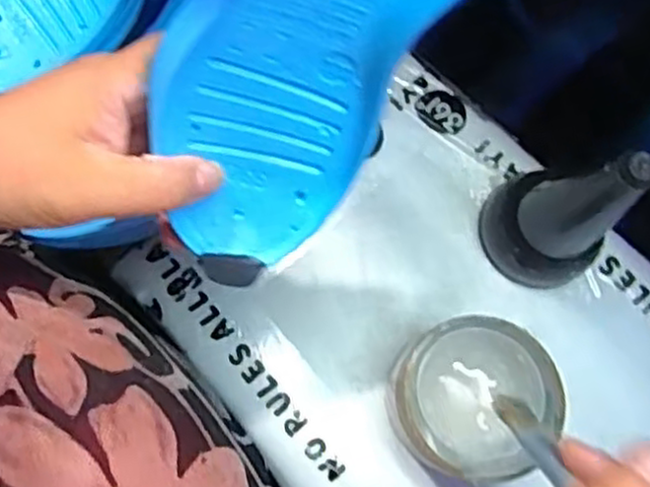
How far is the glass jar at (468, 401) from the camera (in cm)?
40.5
